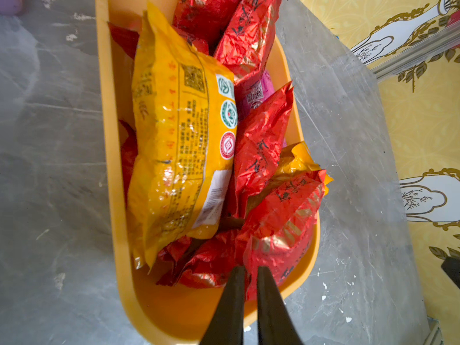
Q: fingertips—the red tea bag at 260,132 distance?
A: Around 3.2 inches.
